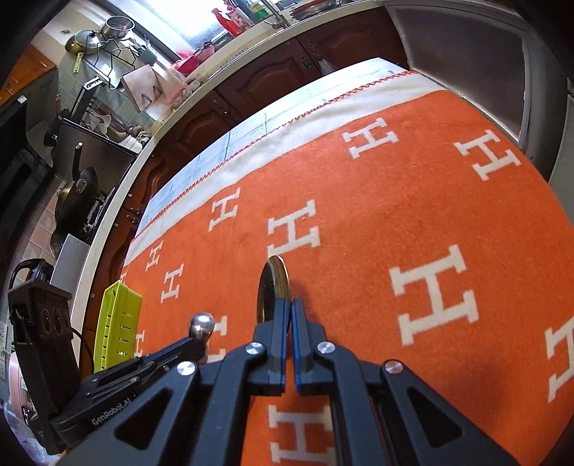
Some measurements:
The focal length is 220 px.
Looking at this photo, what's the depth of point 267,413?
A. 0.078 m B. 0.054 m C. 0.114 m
C. 0.114 m
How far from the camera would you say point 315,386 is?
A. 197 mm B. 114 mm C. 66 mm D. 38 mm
C. 66 mm
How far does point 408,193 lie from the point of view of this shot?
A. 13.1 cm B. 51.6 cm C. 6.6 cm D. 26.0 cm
A. 13.1 cm
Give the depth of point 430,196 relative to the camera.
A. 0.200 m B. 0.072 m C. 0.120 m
C. 0.120 m
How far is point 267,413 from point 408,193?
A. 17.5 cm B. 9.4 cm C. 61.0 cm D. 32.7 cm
A. 17.5 cm
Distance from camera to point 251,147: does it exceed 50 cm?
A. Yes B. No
B. No
